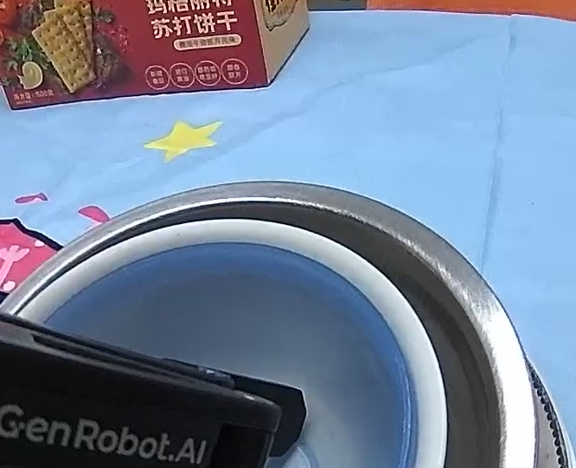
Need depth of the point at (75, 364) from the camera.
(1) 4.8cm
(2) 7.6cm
(2) 7.6cm
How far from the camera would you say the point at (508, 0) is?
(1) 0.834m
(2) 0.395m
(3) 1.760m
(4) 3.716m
(1) 0.834m
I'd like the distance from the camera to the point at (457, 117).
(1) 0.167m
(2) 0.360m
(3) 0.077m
(2) 0.360m
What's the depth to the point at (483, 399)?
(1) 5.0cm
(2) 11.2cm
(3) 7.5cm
(2) 11.2cm
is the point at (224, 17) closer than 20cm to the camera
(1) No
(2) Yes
(1) No
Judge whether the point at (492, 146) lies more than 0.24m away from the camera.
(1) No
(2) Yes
(2) Yes
